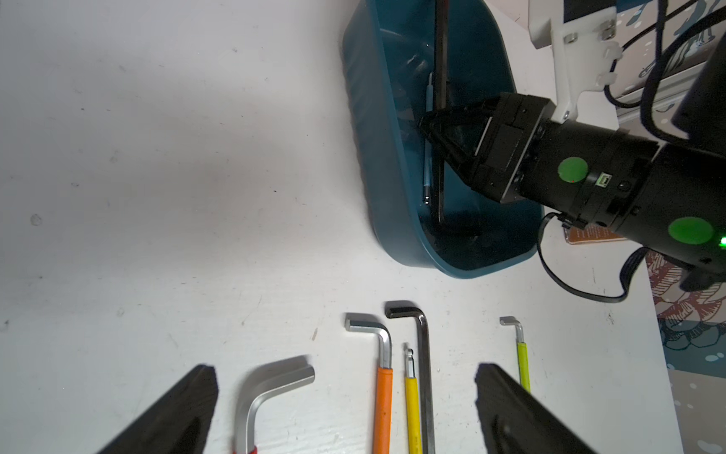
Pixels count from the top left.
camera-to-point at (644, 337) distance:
0.509 m
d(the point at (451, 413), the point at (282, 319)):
0.178 m
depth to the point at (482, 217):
0.307 m
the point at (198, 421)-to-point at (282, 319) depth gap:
0.112 m
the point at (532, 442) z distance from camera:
0.073 m
